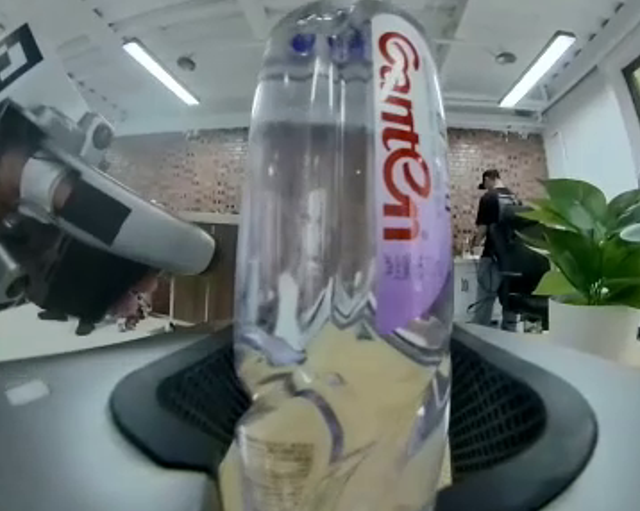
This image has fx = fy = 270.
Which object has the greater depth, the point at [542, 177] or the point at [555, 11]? the point at [542, 177]
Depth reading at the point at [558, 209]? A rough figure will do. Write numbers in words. twenty centimetres
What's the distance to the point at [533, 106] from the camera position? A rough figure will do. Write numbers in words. two hundred fifty-four centimetres
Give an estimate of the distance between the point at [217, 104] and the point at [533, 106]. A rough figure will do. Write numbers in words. four hundred fifty-one centimetres
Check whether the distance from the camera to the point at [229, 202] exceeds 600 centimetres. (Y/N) N
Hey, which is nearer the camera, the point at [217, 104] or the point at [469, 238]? the point at [469, 238]
